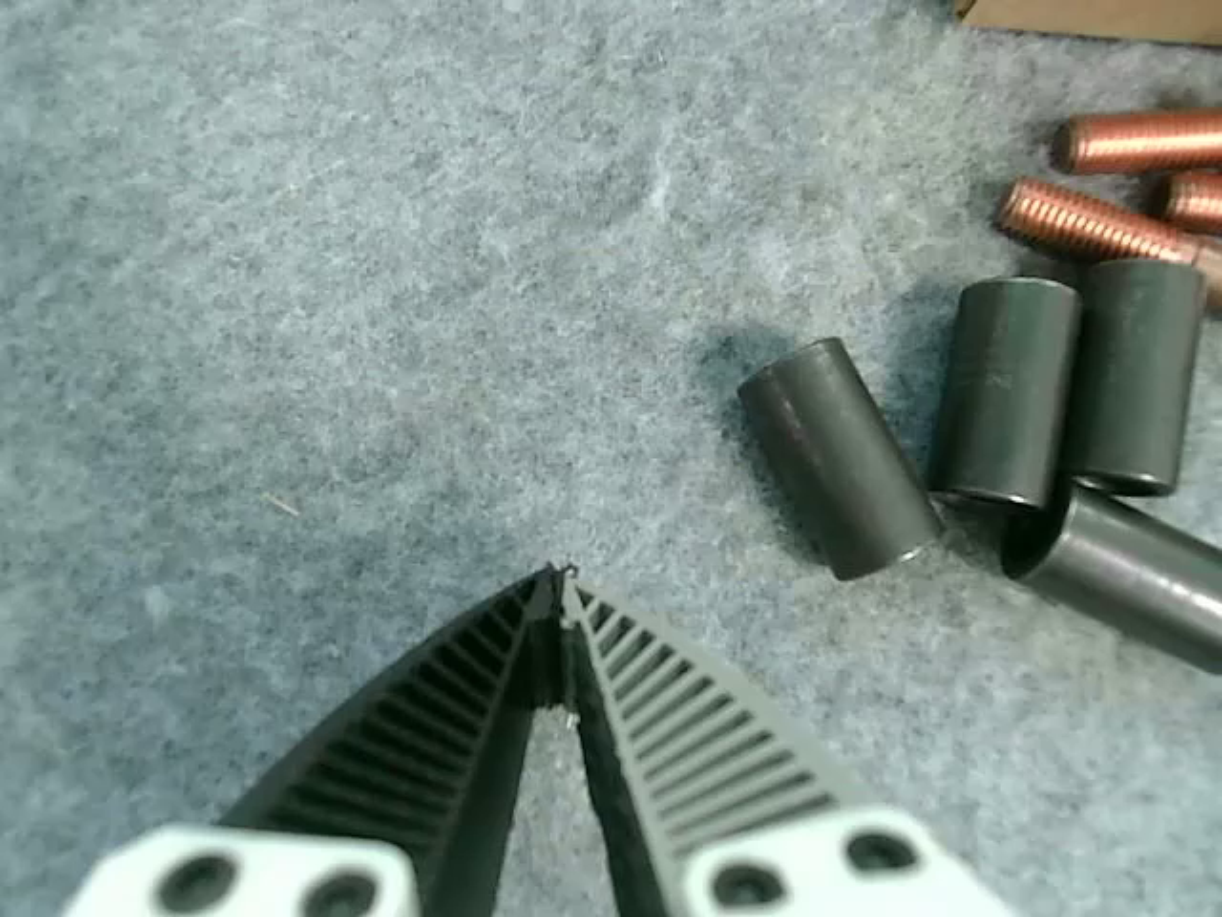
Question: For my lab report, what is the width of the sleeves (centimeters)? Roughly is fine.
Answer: 2 centimeters

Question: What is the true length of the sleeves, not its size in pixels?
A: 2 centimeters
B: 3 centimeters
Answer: B

